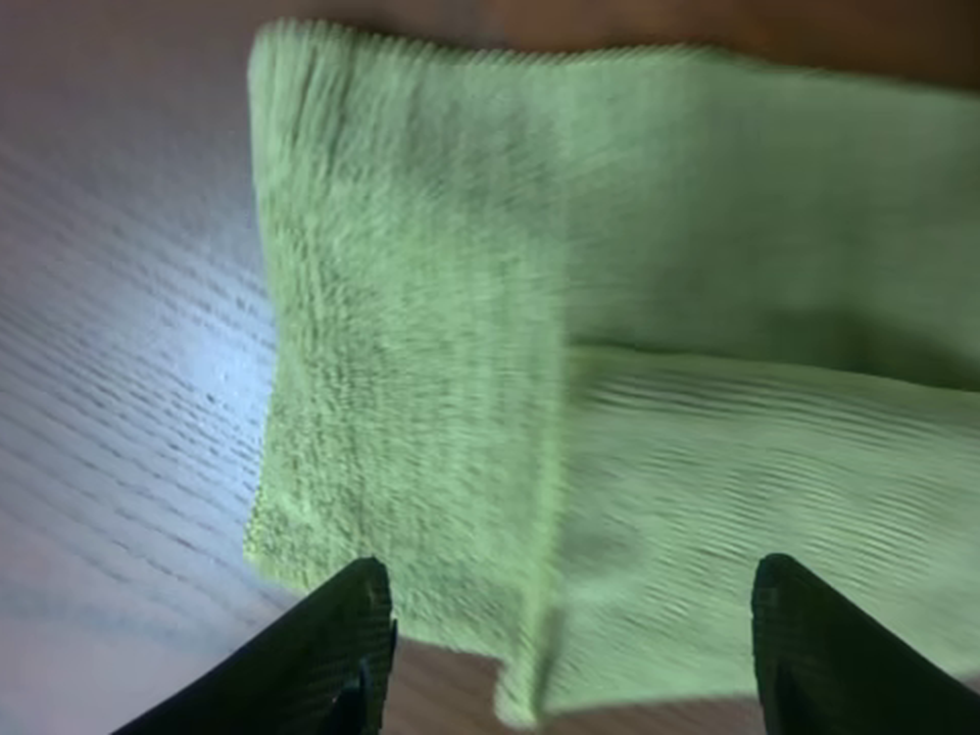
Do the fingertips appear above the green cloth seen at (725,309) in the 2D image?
no
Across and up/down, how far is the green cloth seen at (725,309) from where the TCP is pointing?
4.1 cm to the right, 1.4 cm up
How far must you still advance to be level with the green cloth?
8.8 cm
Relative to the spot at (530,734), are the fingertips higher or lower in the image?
higher
